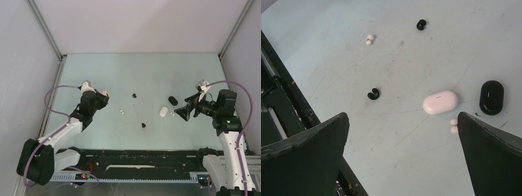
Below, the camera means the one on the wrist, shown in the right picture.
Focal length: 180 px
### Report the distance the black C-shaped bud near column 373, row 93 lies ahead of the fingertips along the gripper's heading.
17.8 centimeters

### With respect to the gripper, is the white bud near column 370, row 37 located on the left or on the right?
left

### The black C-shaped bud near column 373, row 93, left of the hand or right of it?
left

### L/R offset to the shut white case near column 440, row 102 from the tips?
7.1 centimeters to the right

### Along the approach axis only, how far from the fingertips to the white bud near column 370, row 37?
32.2 centimeters

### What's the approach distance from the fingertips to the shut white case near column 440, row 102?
12.6 centimeters

